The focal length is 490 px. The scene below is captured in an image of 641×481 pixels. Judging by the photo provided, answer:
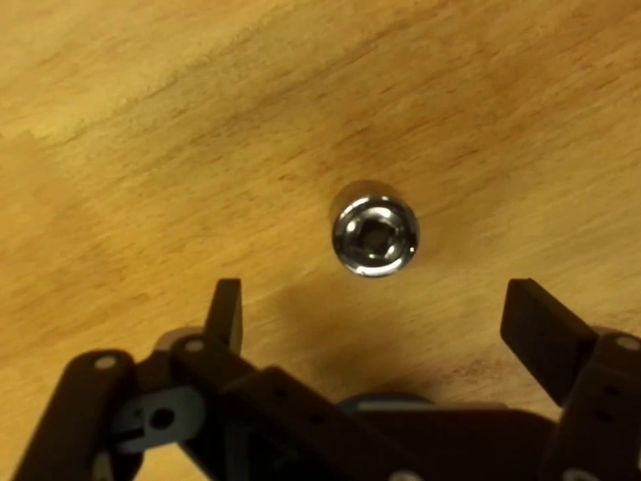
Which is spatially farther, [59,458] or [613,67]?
[613,67]

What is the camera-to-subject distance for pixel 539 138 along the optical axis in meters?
0.169

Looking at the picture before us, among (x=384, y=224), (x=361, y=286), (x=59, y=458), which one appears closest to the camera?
(x=59, y=458)

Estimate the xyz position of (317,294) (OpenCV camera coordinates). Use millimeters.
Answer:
(-1, 20, 186)

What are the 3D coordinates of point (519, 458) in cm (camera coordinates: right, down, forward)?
(3.4, 3.7, 8.6)

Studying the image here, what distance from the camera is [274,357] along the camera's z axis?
7.63 inches

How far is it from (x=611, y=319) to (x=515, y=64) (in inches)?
3.91

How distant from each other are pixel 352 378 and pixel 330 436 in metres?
0.120

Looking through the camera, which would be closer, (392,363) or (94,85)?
(94,85)

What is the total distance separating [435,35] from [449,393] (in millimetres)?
132

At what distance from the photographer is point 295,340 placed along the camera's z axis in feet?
0.628

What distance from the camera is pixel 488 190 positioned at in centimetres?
17.4

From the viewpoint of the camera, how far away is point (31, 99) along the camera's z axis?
0.548ft

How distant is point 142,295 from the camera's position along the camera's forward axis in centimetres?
18.7

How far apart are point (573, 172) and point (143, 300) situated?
16.2 centimetres

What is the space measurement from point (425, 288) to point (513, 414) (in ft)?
0.292

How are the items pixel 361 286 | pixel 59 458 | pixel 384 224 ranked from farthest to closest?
pixel 361 286 → pixel 384 224 → pixel 59 458

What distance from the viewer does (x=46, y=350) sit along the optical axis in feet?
0.638

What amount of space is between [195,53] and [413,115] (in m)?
0.076

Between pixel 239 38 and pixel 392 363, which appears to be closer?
pixel 239 38

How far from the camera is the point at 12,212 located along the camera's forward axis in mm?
179

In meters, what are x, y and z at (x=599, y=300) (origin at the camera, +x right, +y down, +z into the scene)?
(0.101, 0.022, 0.185)

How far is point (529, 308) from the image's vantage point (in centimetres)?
15.0
